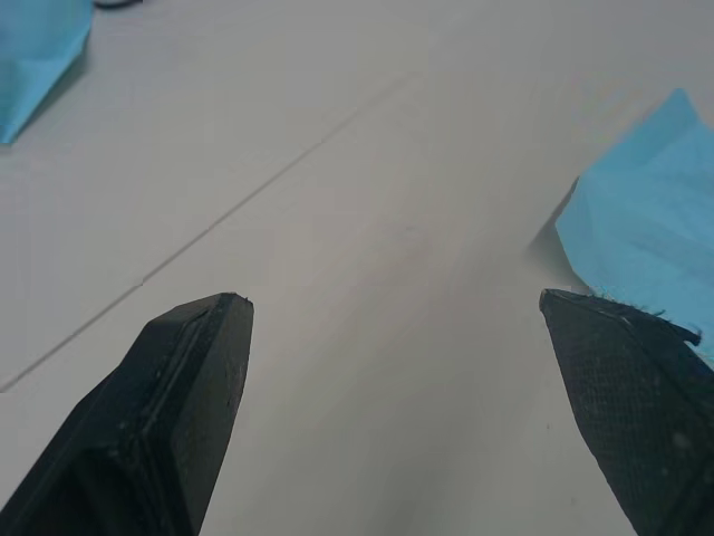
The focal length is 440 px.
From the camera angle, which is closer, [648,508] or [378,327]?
[648,508]

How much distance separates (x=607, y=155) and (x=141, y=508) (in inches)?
11.33

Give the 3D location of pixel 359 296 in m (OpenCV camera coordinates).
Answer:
(0.001, 0.015, 0.221)

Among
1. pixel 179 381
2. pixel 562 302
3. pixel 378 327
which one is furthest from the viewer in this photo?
pixel 378 327

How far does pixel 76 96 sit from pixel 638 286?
367 millimetres

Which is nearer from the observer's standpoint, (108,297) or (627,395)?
(627,395)

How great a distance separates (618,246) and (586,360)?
0.191 m

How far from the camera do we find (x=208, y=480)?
2.77 inches

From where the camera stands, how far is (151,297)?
0.213m

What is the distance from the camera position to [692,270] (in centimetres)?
22.8

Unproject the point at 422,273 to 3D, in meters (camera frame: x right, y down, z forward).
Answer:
(0.033, 0.003, 0.228)

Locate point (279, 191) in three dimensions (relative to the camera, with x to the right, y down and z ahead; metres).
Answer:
(-0.045, -0.044, 0.253)

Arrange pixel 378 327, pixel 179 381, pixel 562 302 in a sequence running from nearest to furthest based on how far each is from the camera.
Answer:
pixel 179 381
pixel 562 302
pixel 378 327

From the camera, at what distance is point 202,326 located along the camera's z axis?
73 mm

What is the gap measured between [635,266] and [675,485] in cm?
20.6

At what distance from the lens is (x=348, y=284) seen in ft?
0.739

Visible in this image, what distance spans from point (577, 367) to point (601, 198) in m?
0.204

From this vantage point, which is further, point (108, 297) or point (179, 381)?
point (108, 297)

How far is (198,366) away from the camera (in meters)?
0.065

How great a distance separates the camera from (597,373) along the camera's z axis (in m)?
0.077

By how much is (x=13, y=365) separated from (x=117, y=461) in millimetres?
192

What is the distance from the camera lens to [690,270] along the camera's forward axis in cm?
22.9

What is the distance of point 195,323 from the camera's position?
2.86 inches
